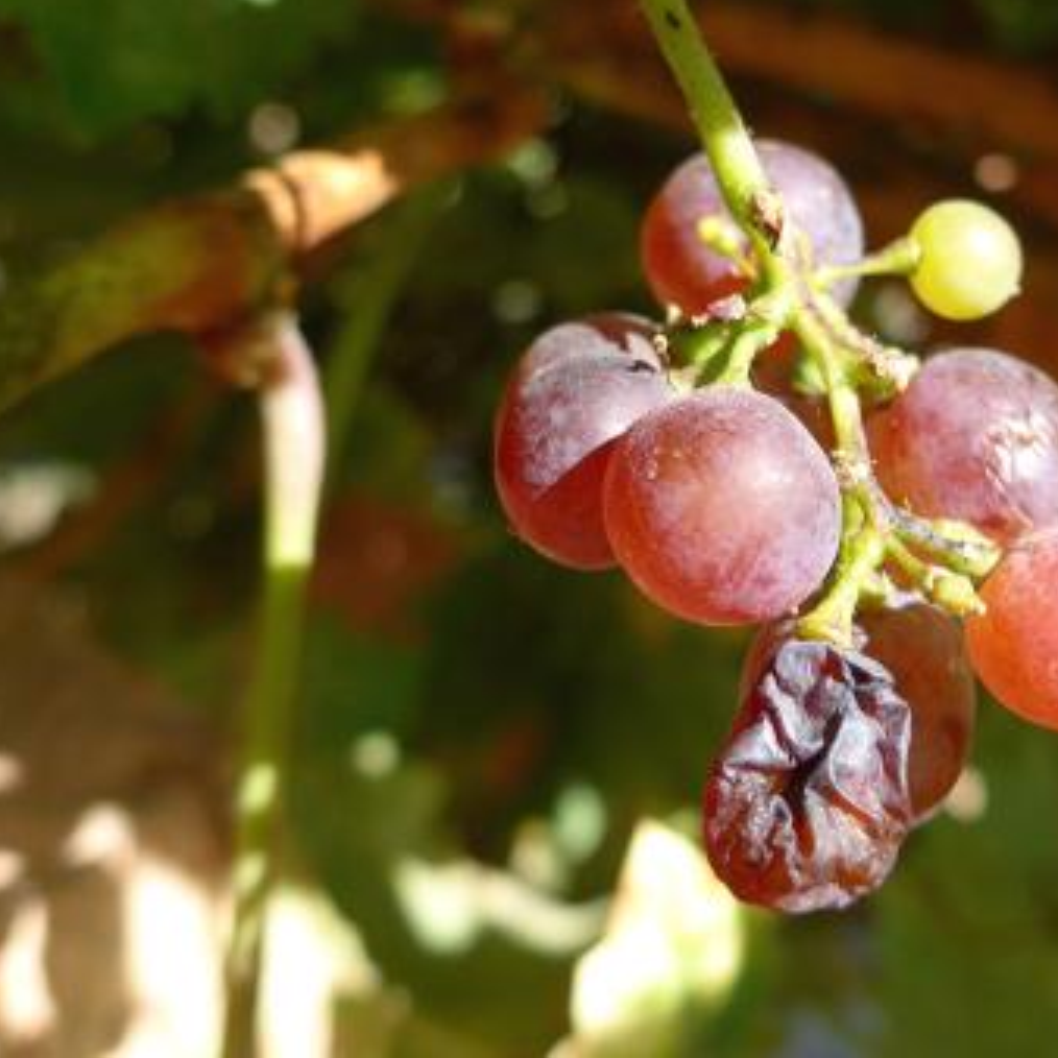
Estimate the true distance between the green grape at (x=965, y=261) and the grape cluster at (x=837, y=518).
Options: 1.1 in | 0.5 in
1.1 in

Estimate the true distance between the surface at (x=82, y=295) and the grape at (x=809, y=780).
Options: 2.9 in | 4.5 in
2.9 in

Estimate the true distance between the surface at (x=107, y=283) and the surface at (x=746, y=436).
Options: 2.5 in | 1.7 in
2.5 in

In this image, which is closer: the grape at (x=809, y=780) or the surface at (x=107, y=283)?
Options: the grape at (x=809, y=780) | the surface at (x=107, y=283)
the grape at (x=809, y=780)

